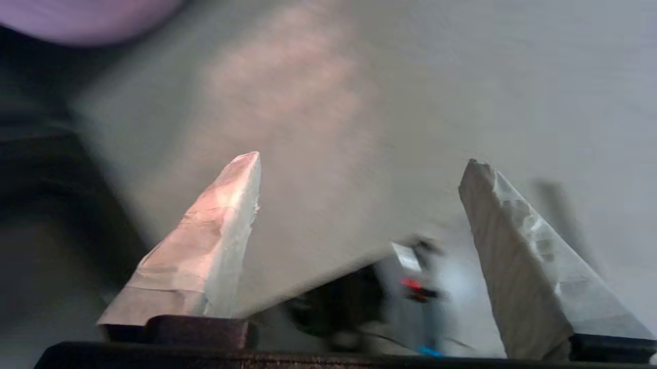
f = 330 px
distance camera to the spot at pixel (593, 54) (centimeters): 24.5
true distance the spot at pixel (37, 77) to the plate at (87, 18) (centimeters): 10.1
depth reading for the plate at (87, 18) (centimeters): 20.3
the spot at pixel (366, 269) depth value (centimeters): 30.2
distance between the spot at pixel (593, 54) and the spot at pixel (263, 63) (centimeters): 25.4
the spot at pixel (329, 78) z-depth (centimeters): 26.5
3D dist the spot at pixel (329, 78) to the spot at pixel (366, 269) (centimeters): 17.1
